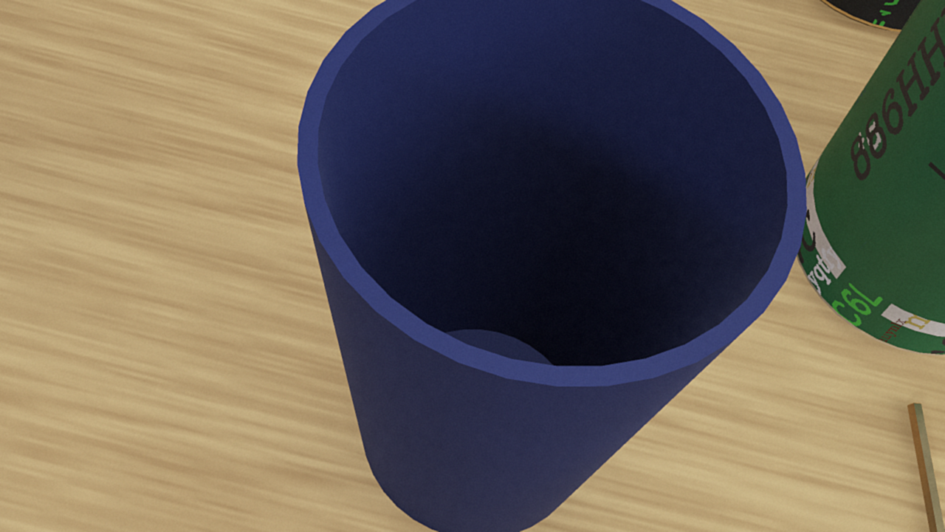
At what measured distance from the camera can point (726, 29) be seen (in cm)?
33.8

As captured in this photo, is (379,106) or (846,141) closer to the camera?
(379,106)

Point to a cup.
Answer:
(536, 235)

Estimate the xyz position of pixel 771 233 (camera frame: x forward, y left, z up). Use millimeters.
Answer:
(169, -46, 5)

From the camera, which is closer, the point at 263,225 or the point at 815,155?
the point at 263,225

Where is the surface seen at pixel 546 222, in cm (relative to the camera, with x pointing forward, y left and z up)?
(23.6, -1.6, 0.9)

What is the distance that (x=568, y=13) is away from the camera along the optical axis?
191 millimetres

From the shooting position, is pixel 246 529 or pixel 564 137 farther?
pixel 246 529

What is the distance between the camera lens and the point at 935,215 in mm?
242

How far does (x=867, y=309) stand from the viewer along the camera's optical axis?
27.6cm

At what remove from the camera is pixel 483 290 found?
25.9 cm

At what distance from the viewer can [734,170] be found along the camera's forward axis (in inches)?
7.32

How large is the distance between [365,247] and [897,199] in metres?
0.12

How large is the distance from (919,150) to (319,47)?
0.17m

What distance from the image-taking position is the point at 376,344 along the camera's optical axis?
162mm

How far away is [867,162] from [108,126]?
0.20 metres

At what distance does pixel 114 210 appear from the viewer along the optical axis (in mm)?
283

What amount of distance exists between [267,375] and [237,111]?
8.1cm
